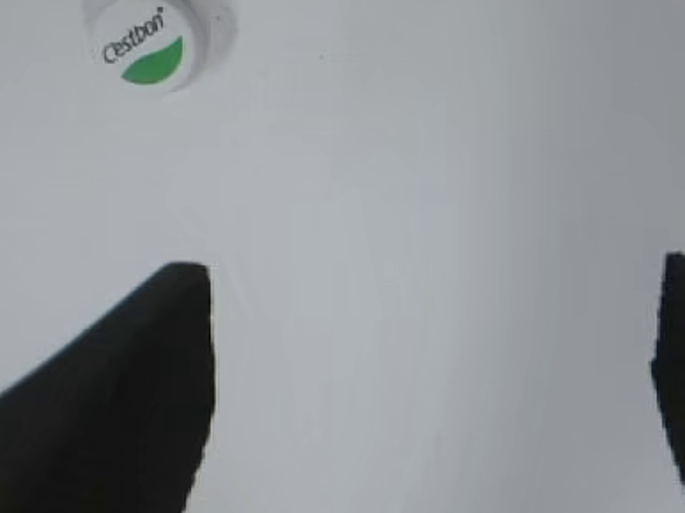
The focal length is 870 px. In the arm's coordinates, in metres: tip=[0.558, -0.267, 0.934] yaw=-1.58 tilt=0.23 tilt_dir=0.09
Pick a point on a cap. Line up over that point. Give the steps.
Cap: pixel (151, 45)
Going straight down, the gripper lands at: (443, 133)
Offset right in the image ≈ -0.081 m
Offset up in the image ≈ 0.028 m
Image right, in the arm's axes = (cos(yaw), sin(yaw)) = (cos(-1.58), sin(-1.58)) = (-0.009, -1.000)
Image up, in the arm's axes = (-sin(yaw), cos(yaw)) = (1.000, -0.009)
Move = offset right * image right + offset up * image up = -0.081 * (-0.009, -1.000) + 0.028 * (1.000, -0.009) = (0.029, 0.081) m
New position = tip + move = (0.558, -0.267) + (0.029, 0.081) = (0.587, -0.186) m
Length of the move = sqrt(0.029^2 + 0.081^2) = 0.086 m
Already lined up (within 0.02 m)? 0.086 >= 0.02, so no
